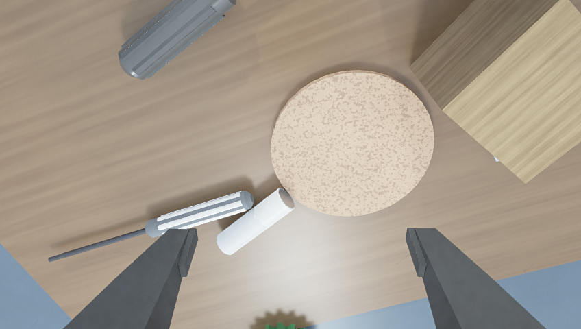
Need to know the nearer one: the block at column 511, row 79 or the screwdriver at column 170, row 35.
the block
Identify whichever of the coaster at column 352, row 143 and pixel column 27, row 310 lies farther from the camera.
pixel column 27, row 310
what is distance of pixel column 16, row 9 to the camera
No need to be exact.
roughly 19cm
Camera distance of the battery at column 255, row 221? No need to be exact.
roughly 23cm
